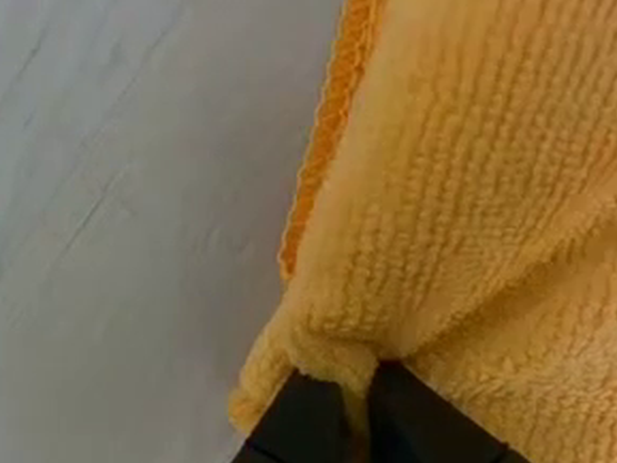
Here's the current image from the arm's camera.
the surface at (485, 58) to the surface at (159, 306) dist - 61 mm
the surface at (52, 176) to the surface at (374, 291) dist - 53 mm
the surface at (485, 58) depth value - 88 mm
